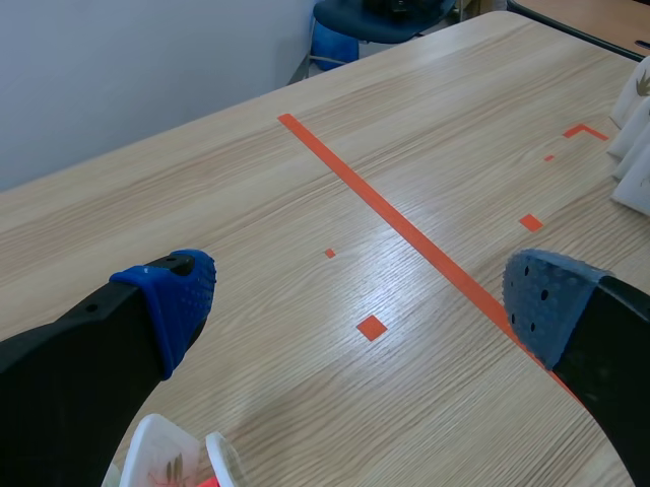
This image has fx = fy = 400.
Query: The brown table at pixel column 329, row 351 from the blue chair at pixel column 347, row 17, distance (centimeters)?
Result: 152.4
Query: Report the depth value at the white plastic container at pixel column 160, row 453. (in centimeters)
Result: 23.2
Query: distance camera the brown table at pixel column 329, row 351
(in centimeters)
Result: 34.3
